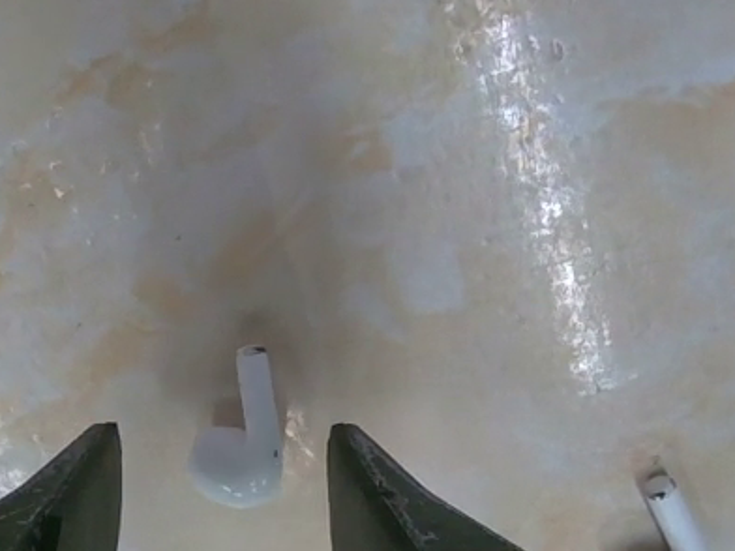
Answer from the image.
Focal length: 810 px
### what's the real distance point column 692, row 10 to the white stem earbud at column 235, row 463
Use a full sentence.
Point column 692, row 10 and the white stem earbud at column 235, row 463 are 11.4 cm apart.

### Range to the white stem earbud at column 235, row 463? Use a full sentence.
The white stem earbud at column 235, row 463 has a depth from the camera of 15.9 cm.

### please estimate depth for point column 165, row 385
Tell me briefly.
Point column 165, row 385 sits 15.9 cm from the camera.

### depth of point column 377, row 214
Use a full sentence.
The distance between the camera and point column 377, row 214 comes out to 15.1 cm.

